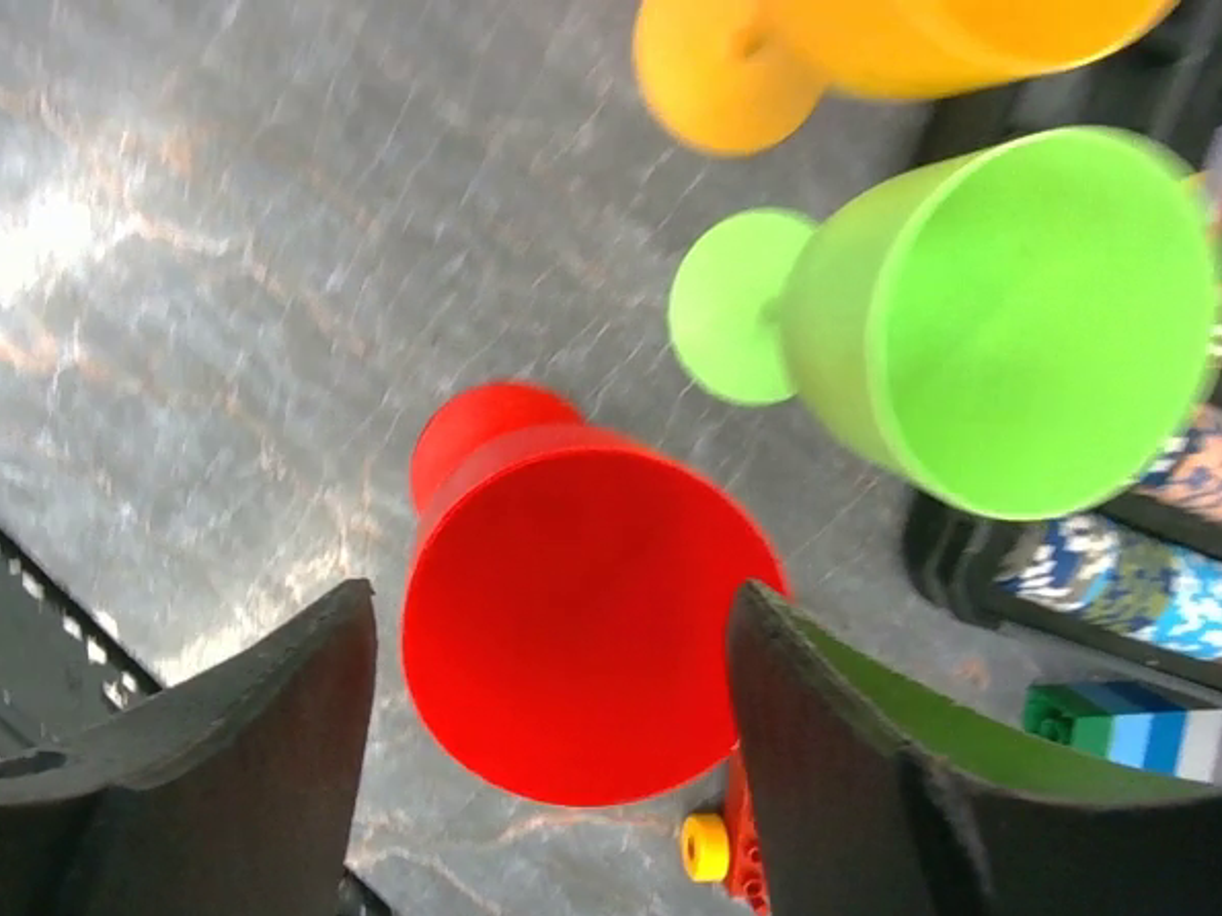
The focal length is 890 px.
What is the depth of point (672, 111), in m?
0.33
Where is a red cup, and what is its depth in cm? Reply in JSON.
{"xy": [611, 631], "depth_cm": 22.4}
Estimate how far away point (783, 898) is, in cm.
11.3
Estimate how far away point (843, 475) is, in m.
0.37
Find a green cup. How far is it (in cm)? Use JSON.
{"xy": [978, 319], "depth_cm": 24.5}
